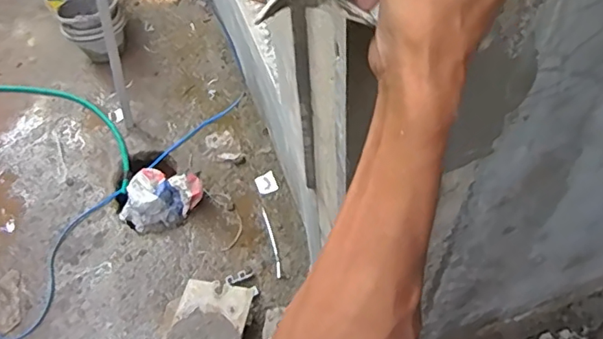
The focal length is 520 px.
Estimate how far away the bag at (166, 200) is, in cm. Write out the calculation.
Opposite edges: (127, 196), (203, 196)
Actual size ≈ 25.1 cm
Apparent size = 203 - 127 = 76 px
Distance = focal length * actual size / apparent size = 520 * 25.1 / 76 = 171.7 cm
